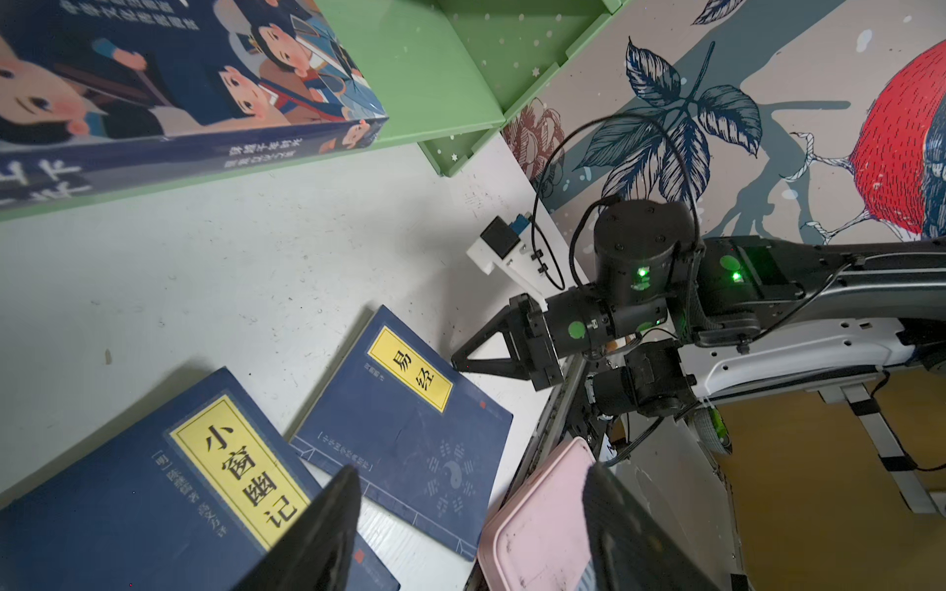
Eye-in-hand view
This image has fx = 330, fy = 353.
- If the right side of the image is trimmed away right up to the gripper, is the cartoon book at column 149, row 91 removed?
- no
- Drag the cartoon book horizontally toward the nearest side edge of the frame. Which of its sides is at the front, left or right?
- left
